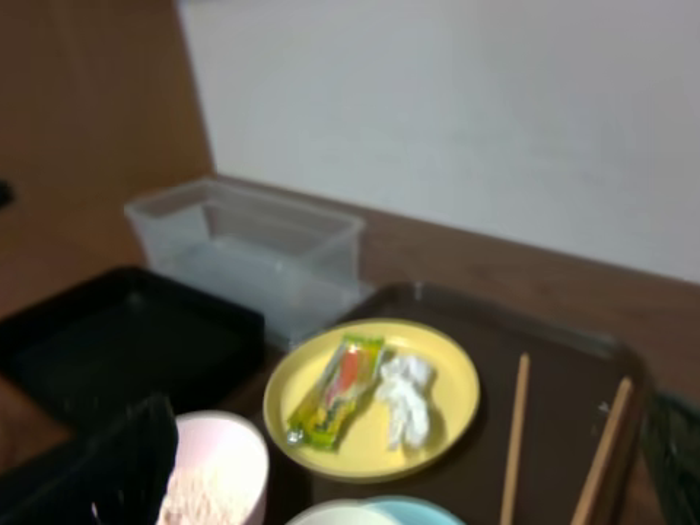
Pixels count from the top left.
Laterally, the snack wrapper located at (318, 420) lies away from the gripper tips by seven centimetres to the left.
